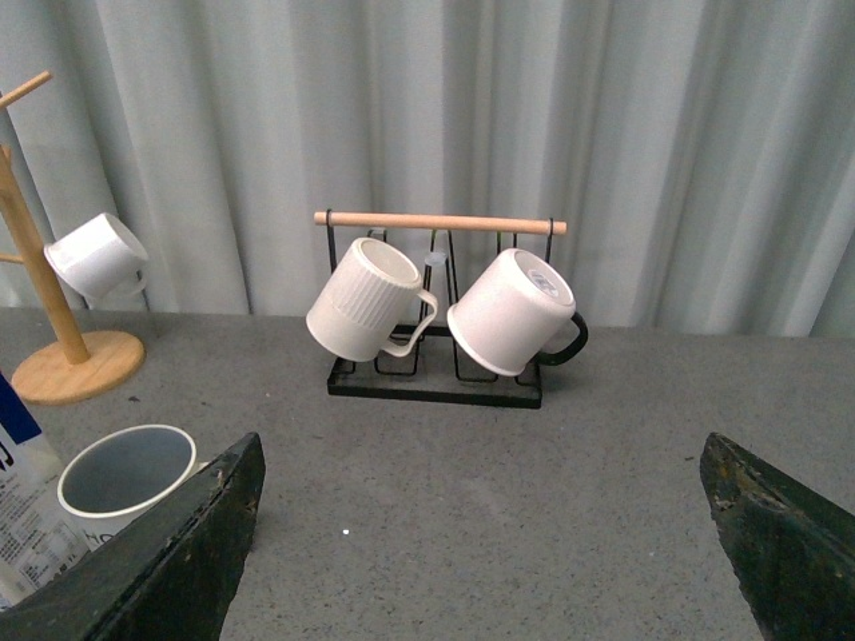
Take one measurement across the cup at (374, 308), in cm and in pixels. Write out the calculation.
Actual span: about 11.7 cm
Edges: (343, 358), (407, 257)
Span in pixels = sqrt((407 - 343)^2 + (358 - 257)^2) = 120 px
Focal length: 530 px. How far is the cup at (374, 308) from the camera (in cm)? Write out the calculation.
Depth = focal length * actual span / span in pixels = 530 * 11.7 / 120 = 51.7 cm
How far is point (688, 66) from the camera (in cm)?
53.8
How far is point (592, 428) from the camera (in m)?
0.525
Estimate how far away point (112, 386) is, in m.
0.580
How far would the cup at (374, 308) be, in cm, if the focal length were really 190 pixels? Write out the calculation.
Depth = focal length * actual span / span in pixels = 190 * 11.7 / 120 = 18.5 cm
